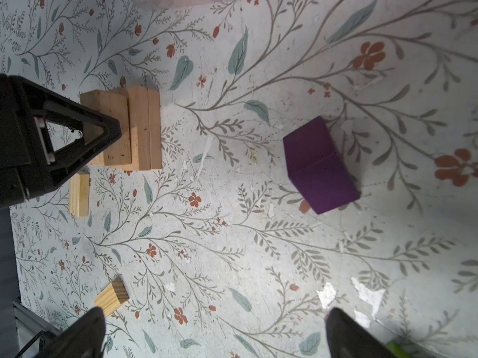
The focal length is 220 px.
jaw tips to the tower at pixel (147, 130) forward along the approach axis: 160 mm.
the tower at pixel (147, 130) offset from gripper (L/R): 65 mm left.
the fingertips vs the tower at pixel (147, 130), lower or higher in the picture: Lower.
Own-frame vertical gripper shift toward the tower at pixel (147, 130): Up.
